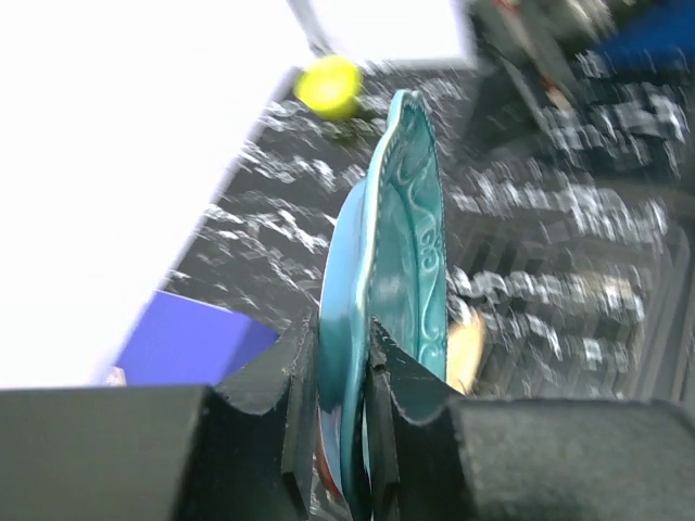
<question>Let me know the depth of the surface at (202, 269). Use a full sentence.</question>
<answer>The camera sees the surface at (202, 269) at a depth of 0.726 metres.</answer>
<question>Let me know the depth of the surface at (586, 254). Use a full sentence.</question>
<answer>The camera sees the surface at (586, 254) at a depth of 0.494 metres.</answer>
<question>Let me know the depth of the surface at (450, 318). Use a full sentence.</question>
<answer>The camera sees the surface at (450, 318) at a depth of 0.521 metres.</answer>
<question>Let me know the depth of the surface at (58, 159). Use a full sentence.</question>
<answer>The camera sees the surface at (58, 159) at a depth of 0.571 metres.</answer>
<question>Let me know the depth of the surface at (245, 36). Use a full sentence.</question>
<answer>The camera sees the surface at (245, 36) at a depth of 0.793 metres.</answer>
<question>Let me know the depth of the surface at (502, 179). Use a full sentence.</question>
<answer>The camera sees the surface at (502, 179) at a depth of 0.583 metres.</answer>
